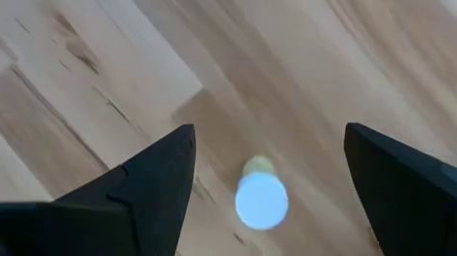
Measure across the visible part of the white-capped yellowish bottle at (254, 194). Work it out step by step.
Actual span: about 2.5 cm
Opposite edges: (234, 199), (284, 187)
Span in the image = sqrt((284 - 234)^2 + (199 - 187)^2) = 51 px
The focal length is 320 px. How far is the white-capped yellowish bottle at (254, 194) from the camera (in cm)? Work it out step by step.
Distance = focal length * actual span / span in the image = 320 * 2.5 / 51 = 15.7 cm
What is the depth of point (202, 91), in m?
0.217
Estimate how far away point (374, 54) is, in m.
0.216
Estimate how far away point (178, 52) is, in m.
0.218
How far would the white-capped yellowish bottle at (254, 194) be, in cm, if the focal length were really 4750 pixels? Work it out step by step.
Distance = focal length * actual span / span in the image = 4750 * 2.5 / 51 = 232.8 cm
